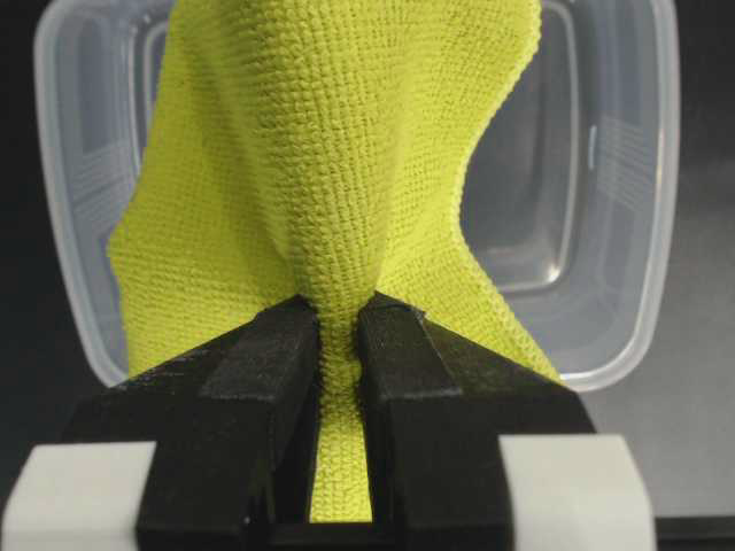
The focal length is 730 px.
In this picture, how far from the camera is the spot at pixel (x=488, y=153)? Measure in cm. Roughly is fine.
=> 30
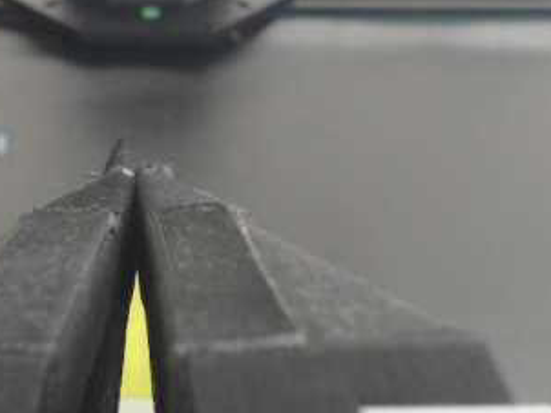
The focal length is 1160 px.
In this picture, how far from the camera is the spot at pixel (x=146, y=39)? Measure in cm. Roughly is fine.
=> 72
